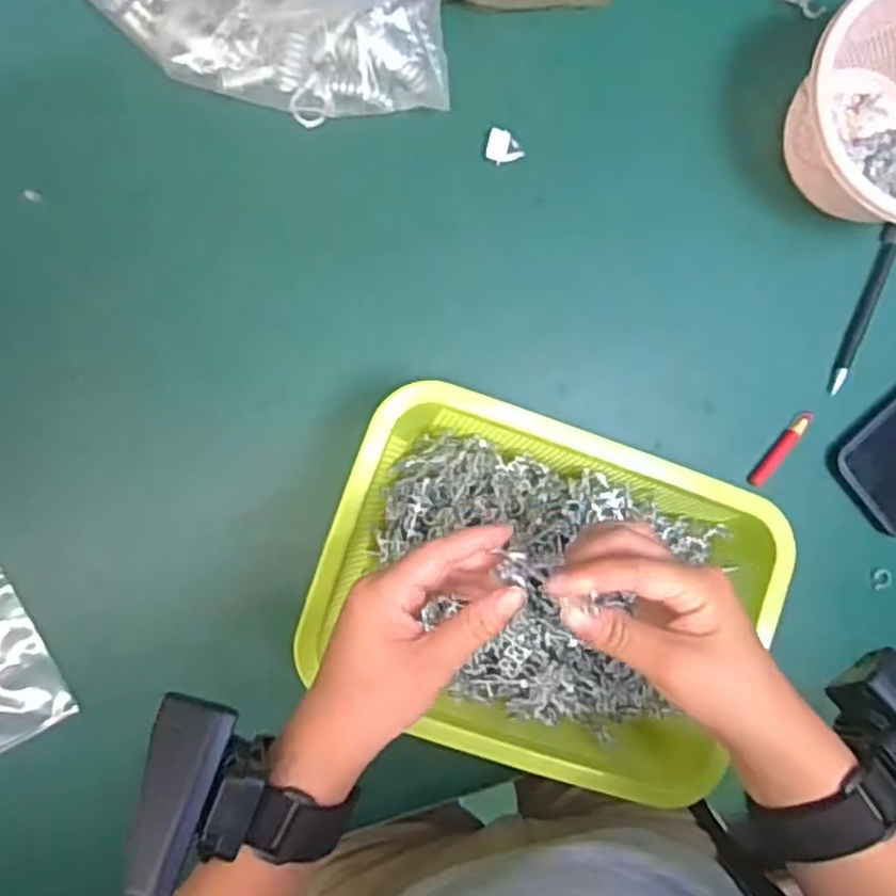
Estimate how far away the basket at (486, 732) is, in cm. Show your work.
Edge pixels: (343, 487), (774, 639)
Actual span across the view ≈ 28.1 cm
Span in pixels = √((774 − 343)² + (639 − 487)²) = 457 px
Focal length ≈ 770 px
Distance = focal length × actual span / span in pixels = 770 × 28.1 / 457 = 47.3 cm
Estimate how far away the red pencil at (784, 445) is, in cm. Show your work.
Edge pixels: (809, 412), (752, 486)
Actual span across the view ≈ 6.5 cm
Span in pixels = √((809 − 752)² + (486 − 412)²) = 93 px
Distance = focal length × actual span / span in pixels = 770 × 6.5 / 93 = 53.8 cm
